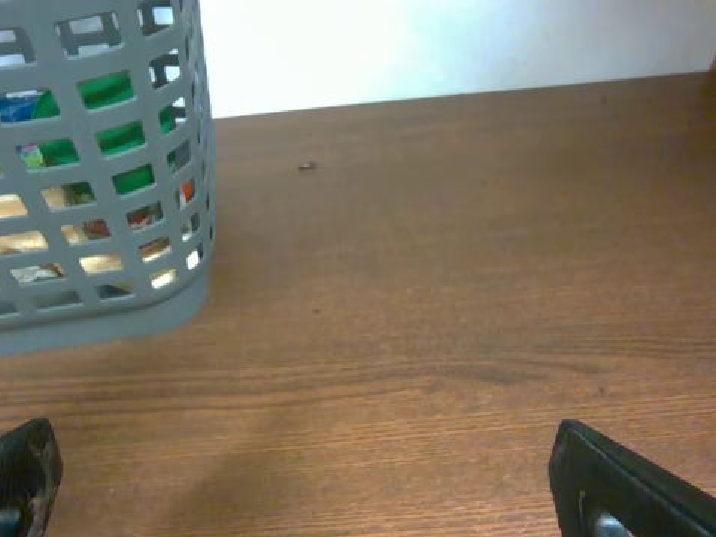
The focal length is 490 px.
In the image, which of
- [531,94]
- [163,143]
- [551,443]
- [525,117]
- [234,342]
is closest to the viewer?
[163,143]

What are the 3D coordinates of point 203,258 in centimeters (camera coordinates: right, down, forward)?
(-10.3, -0.6, 31.3)

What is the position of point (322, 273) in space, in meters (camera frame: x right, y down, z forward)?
(-0.027, 0.004, 0.362)

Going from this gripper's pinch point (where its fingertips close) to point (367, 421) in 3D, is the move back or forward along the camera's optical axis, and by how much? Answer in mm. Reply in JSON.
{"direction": "forward", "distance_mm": 174}

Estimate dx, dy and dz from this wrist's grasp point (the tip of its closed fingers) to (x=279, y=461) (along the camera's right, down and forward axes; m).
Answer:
(-0.031, 0.066, 0.155)

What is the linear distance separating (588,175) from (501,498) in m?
0.331

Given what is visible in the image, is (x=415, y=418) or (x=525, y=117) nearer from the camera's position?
(x=415, y=418)

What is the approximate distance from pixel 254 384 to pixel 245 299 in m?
0.075

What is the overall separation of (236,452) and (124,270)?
0.120 meters

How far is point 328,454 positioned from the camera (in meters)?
0.253

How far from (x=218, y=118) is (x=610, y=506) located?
23.15 inches

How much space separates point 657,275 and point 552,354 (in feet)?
0.382

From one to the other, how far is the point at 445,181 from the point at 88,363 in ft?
1.096

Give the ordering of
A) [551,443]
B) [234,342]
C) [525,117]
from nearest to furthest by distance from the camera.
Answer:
[551,443]
[234,342]
[525,117]

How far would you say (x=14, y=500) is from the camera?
2.96 inches

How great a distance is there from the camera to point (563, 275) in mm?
360

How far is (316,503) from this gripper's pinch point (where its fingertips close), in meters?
0.161

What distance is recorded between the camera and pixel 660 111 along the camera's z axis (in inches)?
22.27

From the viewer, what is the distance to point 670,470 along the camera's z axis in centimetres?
25.1

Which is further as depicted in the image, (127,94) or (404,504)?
(404,504)

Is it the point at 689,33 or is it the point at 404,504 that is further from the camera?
the point at 689,33

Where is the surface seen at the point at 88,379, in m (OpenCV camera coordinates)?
(-0.168, 0.070, 0.286)

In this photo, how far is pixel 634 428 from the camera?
26.8 cm

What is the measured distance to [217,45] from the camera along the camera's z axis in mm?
529

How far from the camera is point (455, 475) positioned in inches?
9.71

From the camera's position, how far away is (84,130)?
7.98 inches

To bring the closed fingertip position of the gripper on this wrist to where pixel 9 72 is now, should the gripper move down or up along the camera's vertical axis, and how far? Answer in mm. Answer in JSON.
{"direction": "up", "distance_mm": 113}
